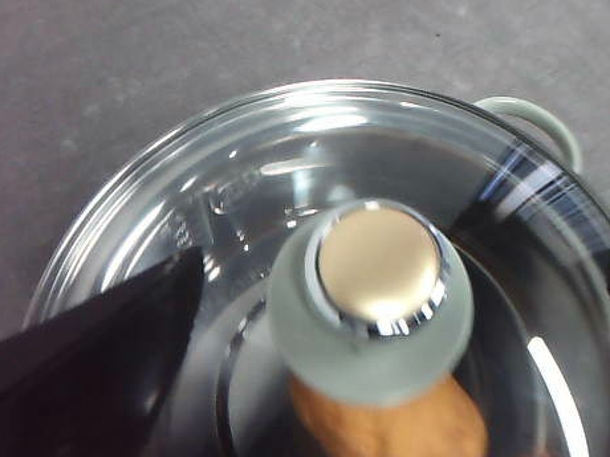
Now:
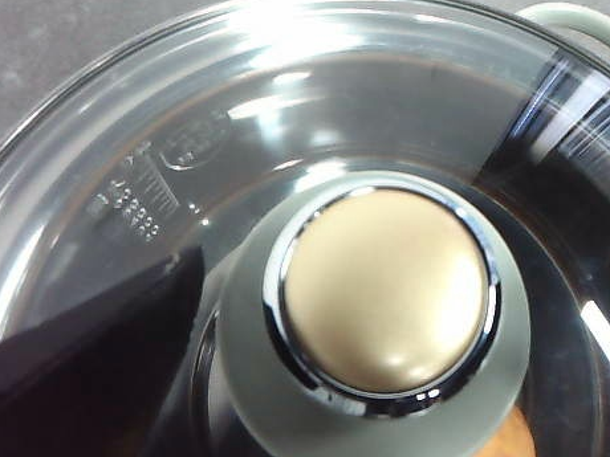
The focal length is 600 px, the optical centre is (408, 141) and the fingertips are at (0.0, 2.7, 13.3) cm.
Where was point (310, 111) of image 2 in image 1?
[320, 172]
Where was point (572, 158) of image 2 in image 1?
[515, 213]
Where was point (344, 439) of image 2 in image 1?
[348, 364]
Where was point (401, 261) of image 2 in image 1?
[390, 250]
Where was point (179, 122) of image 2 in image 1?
[225, 174]
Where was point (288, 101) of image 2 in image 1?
[304, 163]
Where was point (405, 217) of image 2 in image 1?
[394, 225]
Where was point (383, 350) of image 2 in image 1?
[377, 297]
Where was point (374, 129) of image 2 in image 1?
[369, 188]
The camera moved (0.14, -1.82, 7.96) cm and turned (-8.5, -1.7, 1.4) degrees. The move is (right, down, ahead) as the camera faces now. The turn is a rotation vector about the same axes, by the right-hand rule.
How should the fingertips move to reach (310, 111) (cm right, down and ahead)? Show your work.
Same point in image 1: (320, 172)
Lens distortion: small
Without the rotation = (320, 172) rotated by (8.5, 1.7, -1.4) degrees = (338, 85)
Disparity in x = 338 − 310 = 28 px
Pixels from centre = 338 − 408 = -70 px
Depth = (focal length × move right − pixels from centre × move ahead) ÷ disparity = (600 × 0.14 − (-70) × 7.96) ÷ 28 = (84 − (-557.2)) ÷ 28 = 641.2 ÷ 28 = 22.9 cm
Right of the camera = (x − centre x) × depth ÷ focal length = (310 − 408) × 22.9 ÷ 600 = -3.7 cm
Down from the camera = (y − centre y) × depth ÷ focal length = (111 − 141) × 22.9 ÷ 600 = -1.1 cm
From the fingertips = (right, down, depth) − fingertips = (-3.7, -1.1, 22.9) − (0.0, 2.7, 13.3) = (-3.7, -3.8, 9.6) cm
Is that point where the fingertips would close? no
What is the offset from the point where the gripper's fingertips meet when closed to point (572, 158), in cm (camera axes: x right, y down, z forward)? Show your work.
Same point in image 1: (515, 213)
Lens distortion: small
Without the rotation = (515, 213) rotated by (8.5, 1.7, -1.4) degrees = (533, 121)
Disparity in x = 533 − 572 = -39 px
Pixels from centre = 533 − 408 = 125 px
Depth = (focal length × move right − pixels from centre × move ahead) ÷ disparity = (600 × 0.14 − 125 × 7.96) ÷ (-39) = (84 − 995) ÷ (-39) = -911 ÷ (-39) = 23.4 cm
Right of the camera = (x − centre x) × depth ÷ focal length = (572 − 408) × 23.4 ÷ 600 = 6.4 cm
Down from the camera = (y − centre y) × depth ÷ focal length = (158 − 141) × 23.4 ÷ 600 = 0.7 cm
From the fingertips = (right, down, depth) − fingertips = (6.4, 0.7, 23.4) − (0.0, 2.7, 13.3) = (6.4, -2.0, 10.1) cm
Is that point where the fingertips would close? no
